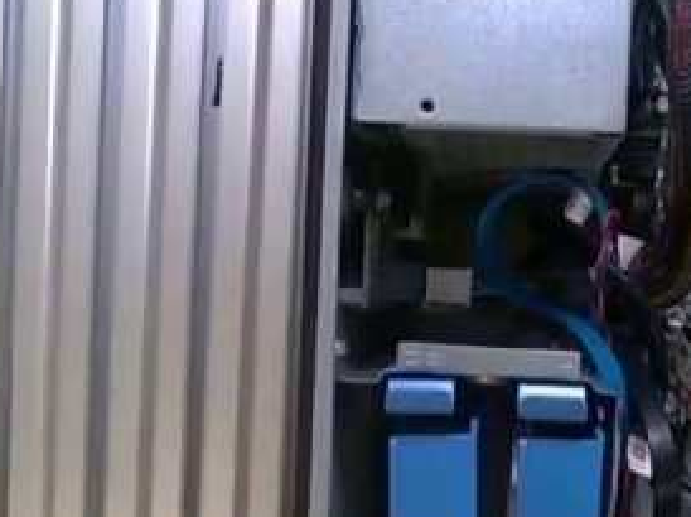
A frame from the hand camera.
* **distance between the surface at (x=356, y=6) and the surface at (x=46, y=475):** 26.5 cm
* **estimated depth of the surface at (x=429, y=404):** 23.3 cm
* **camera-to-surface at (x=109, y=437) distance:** 41.2 cm
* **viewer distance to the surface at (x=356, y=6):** 23.3 cm
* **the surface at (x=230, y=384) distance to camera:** 40.6 cm
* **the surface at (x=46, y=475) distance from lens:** 41.7 cm
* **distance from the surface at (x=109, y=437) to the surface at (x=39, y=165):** 11.2 cm
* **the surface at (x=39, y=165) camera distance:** 42.0 cm
